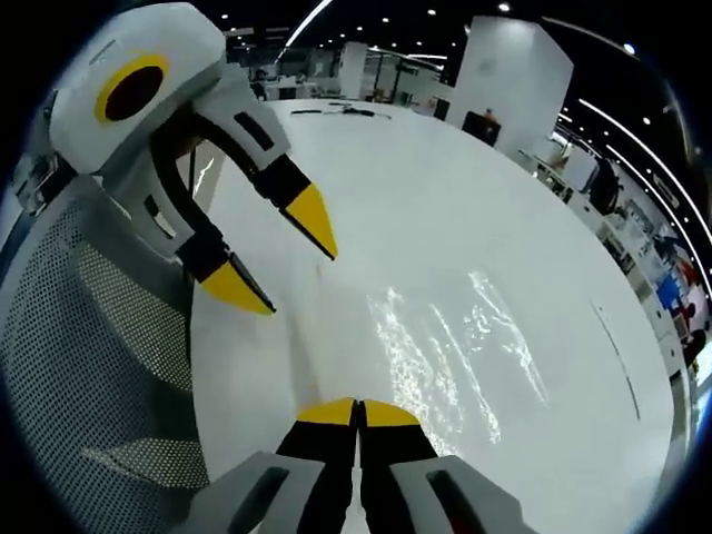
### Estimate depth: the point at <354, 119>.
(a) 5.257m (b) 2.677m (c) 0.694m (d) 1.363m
c

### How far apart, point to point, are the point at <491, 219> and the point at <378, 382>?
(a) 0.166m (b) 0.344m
b

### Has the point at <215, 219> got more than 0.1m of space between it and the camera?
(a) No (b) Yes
b

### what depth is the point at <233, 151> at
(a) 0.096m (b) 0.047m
a

